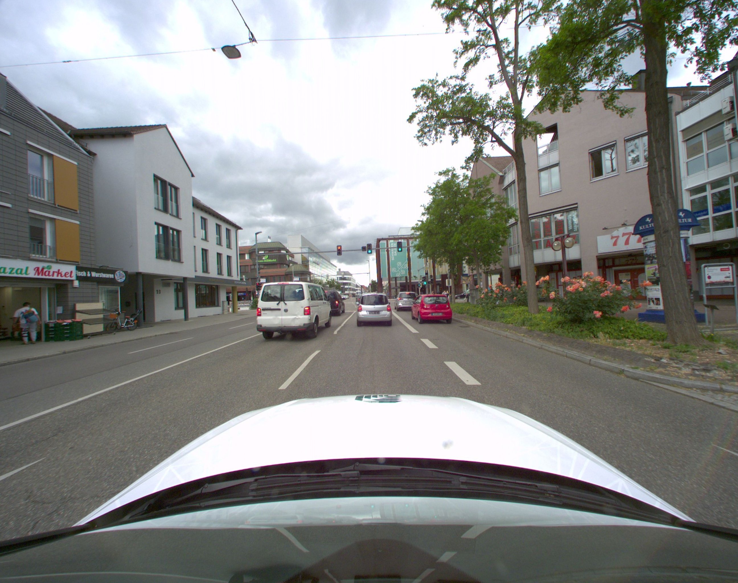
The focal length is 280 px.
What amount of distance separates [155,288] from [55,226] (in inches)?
380

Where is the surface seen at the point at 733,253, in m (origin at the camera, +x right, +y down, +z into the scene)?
(21.83, -2.16, 16.79)

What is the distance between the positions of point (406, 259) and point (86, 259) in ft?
163

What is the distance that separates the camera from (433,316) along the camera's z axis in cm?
1319

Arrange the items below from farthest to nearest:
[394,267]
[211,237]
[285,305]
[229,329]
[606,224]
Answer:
[394,267]
[211,237]
[606,224]
[229,329]
[285,305]

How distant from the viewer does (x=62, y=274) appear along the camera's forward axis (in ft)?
40.1

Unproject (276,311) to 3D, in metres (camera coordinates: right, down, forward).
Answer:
(-3.17, 0.70, 9.00)

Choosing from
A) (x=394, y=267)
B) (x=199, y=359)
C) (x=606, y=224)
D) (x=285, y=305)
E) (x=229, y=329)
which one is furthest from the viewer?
(x=394, y=267)

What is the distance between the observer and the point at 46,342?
12.2 meters

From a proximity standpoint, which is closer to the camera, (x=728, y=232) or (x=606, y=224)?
(x=728, y=232)

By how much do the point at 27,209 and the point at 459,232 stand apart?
19.5m

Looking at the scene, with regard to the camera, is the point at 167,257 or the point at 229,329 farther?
the point at 167,257

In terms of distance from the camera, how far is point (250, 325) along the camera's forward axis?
1567 cm

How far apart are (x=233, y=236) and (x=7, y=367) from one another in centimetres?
2770

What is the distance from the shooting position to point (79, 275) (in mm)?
12958

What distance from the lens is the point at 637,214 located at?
58.2 ft

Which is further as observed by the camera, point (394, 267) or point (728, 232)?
point (394, 267)

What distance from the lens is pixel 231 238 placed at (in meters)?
32.8

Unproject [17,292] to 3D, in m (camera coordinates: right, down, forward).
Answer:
(-17.20, 0.12, 13.32)

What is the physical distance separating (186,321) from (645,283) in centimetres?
2554

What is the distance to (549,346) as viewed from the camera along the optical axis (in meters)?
6.98

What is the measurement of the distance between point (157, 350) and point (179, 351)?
132cm

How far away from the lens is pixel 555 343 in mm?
7207
